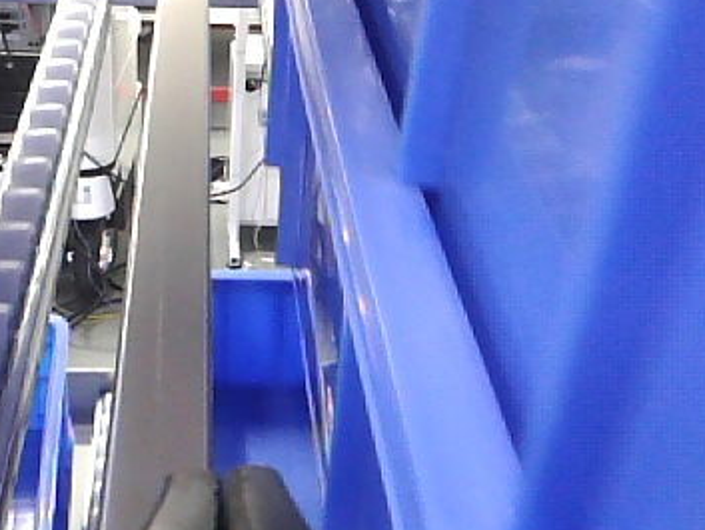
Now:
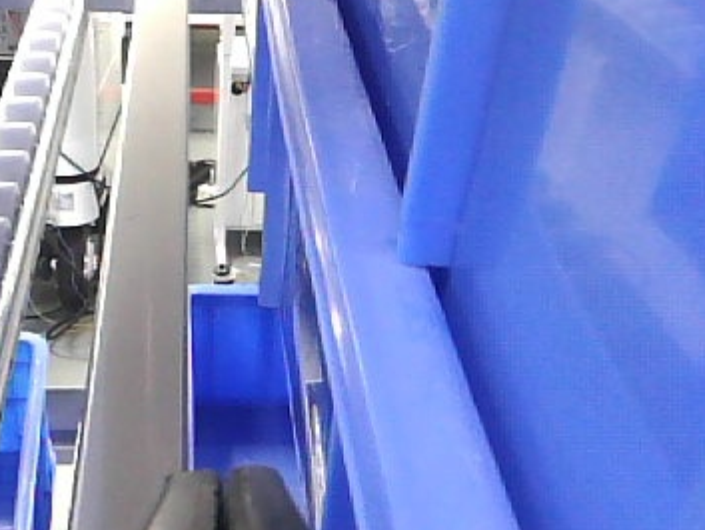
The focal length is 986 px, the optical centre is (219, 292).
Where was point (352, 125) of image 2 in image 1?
[361, 81]
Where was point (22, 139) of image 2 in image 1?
[54, 119]
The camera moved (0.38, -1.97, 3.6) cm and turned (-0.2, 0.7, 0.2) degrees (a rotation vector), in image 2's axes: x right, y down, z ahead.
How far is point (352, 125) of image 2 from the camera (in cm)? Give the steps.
Same point in image 1: (361, 81)
Lens distortion: small
With the camera's turn undone = (361, 81) rotated by (0.2, -0.7, -0.2) degrees = (348, 77)
Parallax in y = 77 - 125 = -48 px
Pixels from centre = 77 - 292 = -215 px
Depth = (focal length * move down - pixels from centre * move ahead) / parallax = (986 * (-1.97) - (-215) * 3.6) / (-48) = (-1942.42 - (-774)) / (-48) = -1168.42 / (-48) = 24.3 cm
